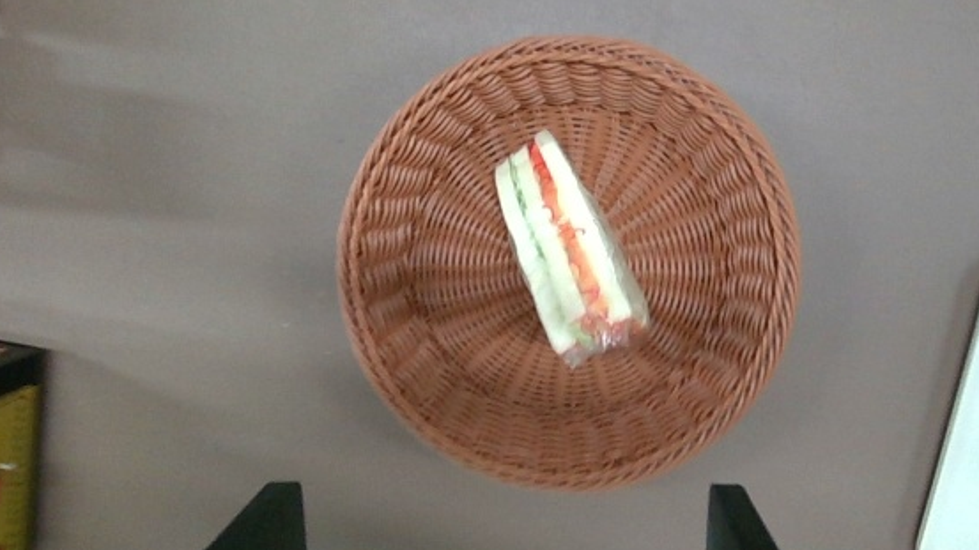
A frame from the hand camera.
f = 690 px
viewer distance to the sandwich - 38.2 cm
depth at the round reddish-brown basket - 46.6 cm
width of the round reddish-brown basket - 28.8 cm
